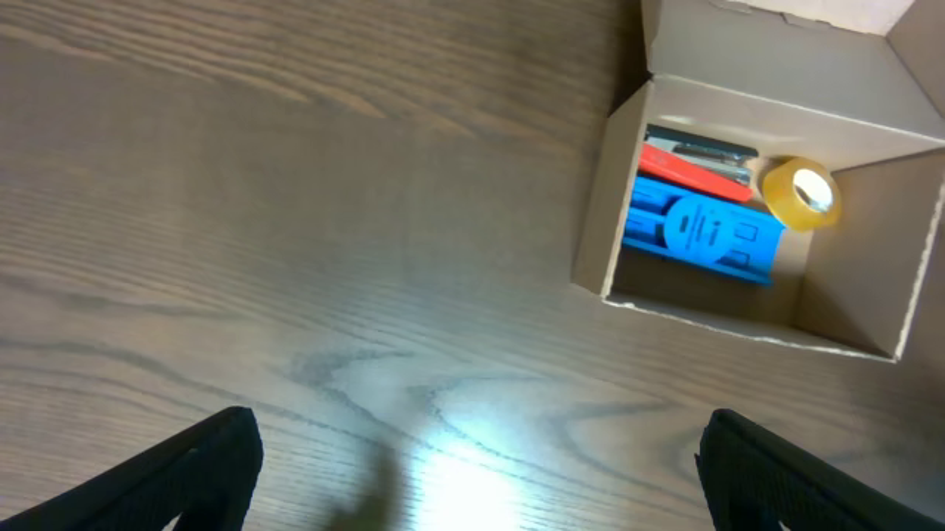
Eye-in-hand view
Placing a thin print of this photo face up on a lightbox and looking down, which side would the yellow tape roll appear on: right or left?
right
To slide the yellow tape roll toward the centre of the photo, which side of it should I push, right or left?
right
